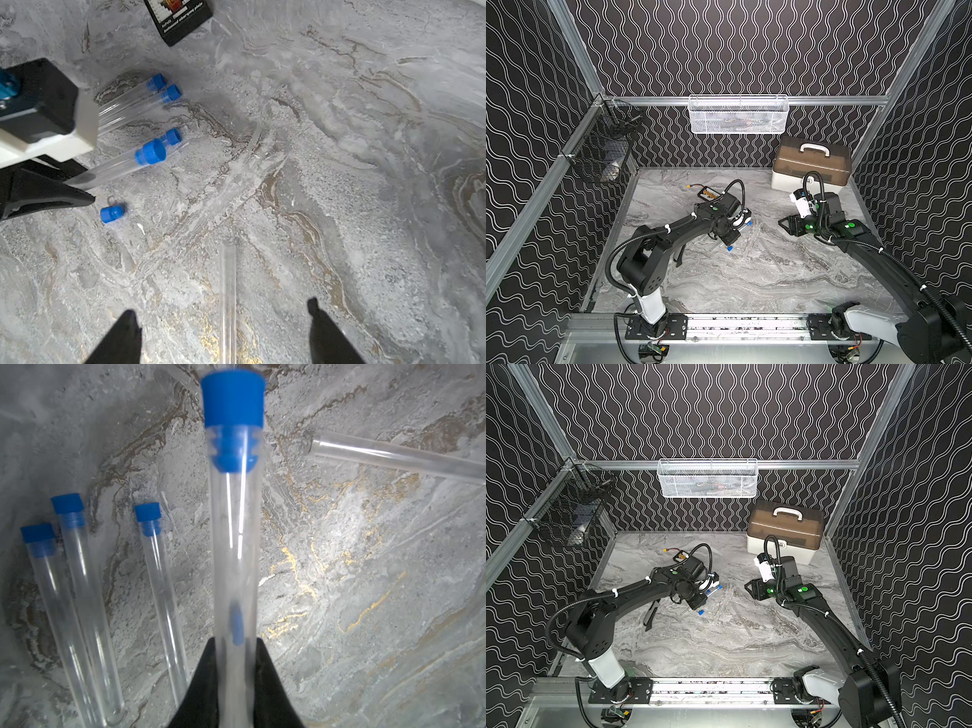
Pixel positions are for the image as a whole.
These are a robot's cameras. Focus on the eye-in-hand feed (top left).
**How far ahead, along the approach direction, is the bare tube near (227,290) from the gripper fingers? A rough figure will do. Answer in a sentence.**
In the gripper's forward direction, the gap from the tips to the bare tube near (227,290) measures 13 cm.

